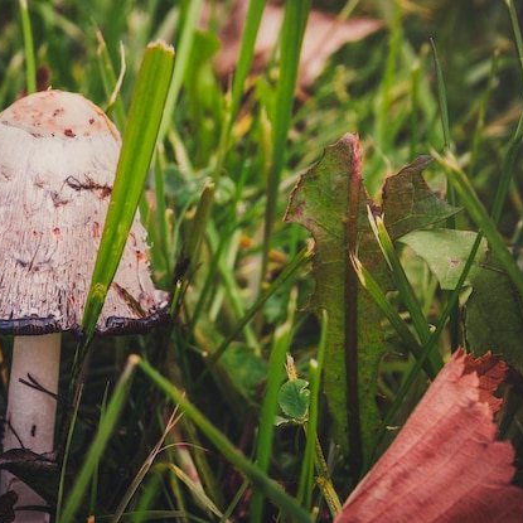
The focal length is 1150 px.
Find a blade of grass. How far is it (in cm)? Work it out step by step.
Pixel: (129, 173)
Edges: (86, 339), (161, 42)
Size in pixels = √((161 - 86)² + (339 - 42)²) = 306 px
Physical size ≈ 6.0 cm
Distance from the camera = focal length × physical size / size in pixels = 1150 × 6.0 / 306 = 22.5 cm
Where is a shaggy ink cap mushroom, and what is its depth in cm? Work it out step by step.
Pixel: (37, 227)
Edges: (17, 333), (62, 93)
Size in pixels = √((62 - 17)² + (333 - 93)²) = 244 px
Physical size ≈ 5.0 cm
Distance from the camera = focal length × physical size / size in pixels = 1150 × 5.0 / 244 = 23.6 cm
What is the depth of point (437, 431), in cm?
21.9
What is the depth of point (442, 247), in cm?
25.9
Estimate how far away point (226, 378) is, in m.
0.289
